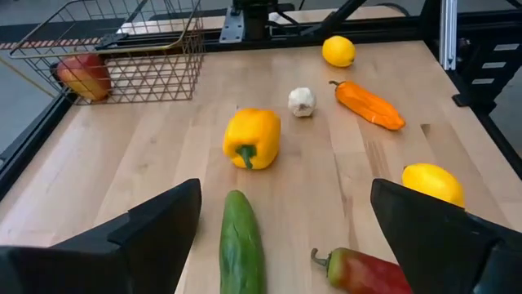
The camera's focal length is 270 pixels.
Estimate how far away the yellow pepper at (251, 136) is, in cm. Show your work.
Real span ≈ 8.0 cm
Opposite edges: (248, 168), (255, 109)
Span in the image = √((255 - 248)² + (168 - 109)²) = 59 px
Depth = focal length × real span / span in the image = 270 × 8.0 / 59 = 36.6 cm
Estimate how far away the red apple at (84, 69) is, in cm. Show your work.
Real span ≈ 7.6 cm
Opposite edges: (84, 54), (84, 96)
Span in the image = 96 - 54 = 42 px
Depth = focal length × real span / span in the image = 270 × 7.6 / 42 = 48.9 cm
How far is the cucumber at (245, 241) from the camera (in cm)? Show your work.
Real span ≈ 4.4 cm
Opposite edges: (220, 242), (261, 241)
Span in the image = √((261 - 220)² + (242 - 241)²) = 41 px
Depth = focal length × real span / span in the image = 270 × 4.4 / 41 = 29.0 cm
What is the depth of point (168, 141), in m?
0.433
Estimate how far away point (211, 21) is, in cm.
67.6
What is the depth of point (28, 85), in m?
2.170
